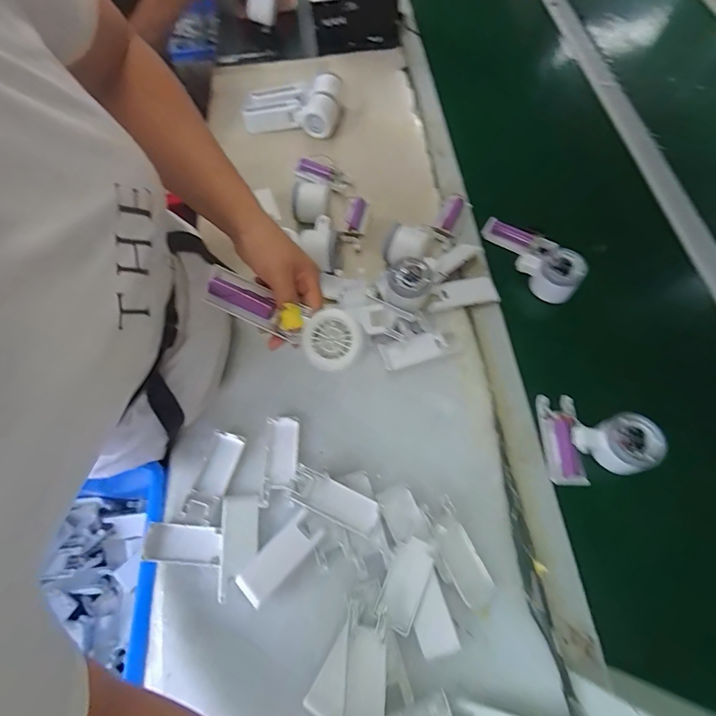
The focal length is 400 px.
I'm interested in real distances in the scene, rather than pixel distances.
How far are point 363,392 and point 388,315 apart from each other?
11.0cm

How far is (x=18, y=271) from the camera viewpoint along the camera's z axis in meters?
0.192

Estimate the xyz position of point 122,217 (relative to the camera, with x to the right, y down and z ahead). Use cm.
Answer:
(-14.0, -8.4, 23.9)

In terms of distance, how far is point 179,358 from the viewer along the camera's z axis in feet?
1.297

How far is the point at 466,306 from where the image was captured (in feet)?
1.840

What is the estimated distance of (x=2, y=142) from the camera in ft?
0.614

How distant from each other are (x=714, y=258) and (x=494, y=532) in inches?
21.74

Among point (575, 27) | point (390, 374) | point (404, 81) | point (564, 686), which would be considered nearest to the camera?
point (564, 686)

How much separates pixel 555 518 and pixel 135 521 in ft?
2.020

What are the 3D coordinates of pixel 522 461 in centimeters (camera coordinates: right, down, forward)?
(19.3, 12.2, 47.2)

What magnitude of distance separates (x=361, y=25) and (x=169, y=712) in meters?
1.100

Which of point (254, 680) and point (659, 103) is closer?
point (254, 680)

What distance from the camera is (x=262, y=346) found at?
0.540 meters

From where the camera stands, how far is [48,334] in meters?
0.200

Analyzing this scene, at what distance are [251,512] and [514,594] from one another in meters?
0.291

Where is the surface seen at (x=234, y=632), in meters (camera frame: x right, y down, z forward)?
(-0.125, 0.279, 0.407)

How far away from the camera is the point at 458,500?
1.481 feet

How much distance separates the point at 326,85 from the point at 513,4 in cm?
61.5

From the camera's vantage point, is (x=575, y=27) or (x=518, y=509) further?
(x=575, y=27)

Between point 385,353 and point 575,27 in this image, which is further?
point 575,27

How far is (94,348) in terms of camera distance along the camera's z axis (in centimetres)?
22.3

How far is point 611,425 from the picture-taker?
0.455 m

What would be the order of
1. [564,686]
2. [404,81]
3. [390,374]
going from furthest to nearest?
[404,81]
[390,374]
[564,686]
